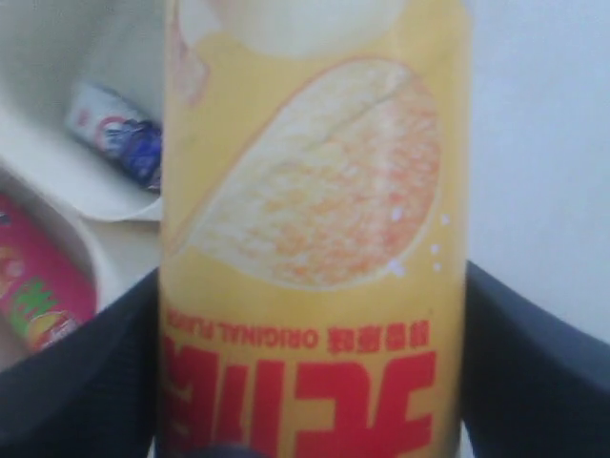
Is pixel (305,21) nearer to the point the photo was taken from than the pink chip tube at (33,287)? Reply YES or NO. YES
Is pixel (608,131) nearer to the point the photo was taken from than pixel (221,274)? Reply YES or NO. NO
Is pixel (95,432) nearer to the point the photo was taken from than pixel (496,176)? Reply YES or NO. YES
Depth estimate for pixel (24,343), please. approximately 38.8 centimeters
